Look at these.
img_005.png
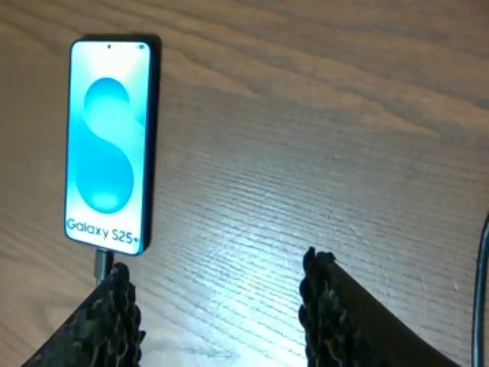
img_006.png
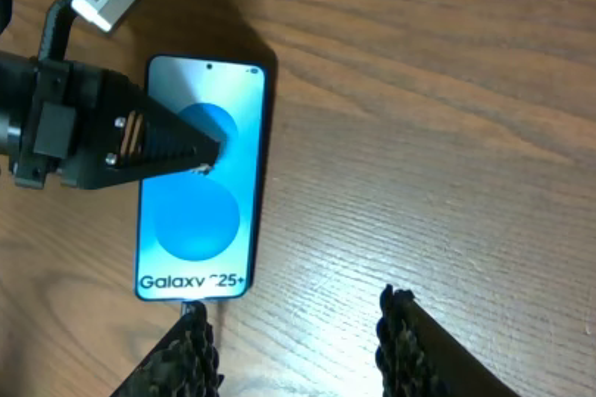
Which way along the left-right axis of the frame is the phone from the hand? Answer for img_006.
Left.
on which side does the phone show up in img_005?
Left.
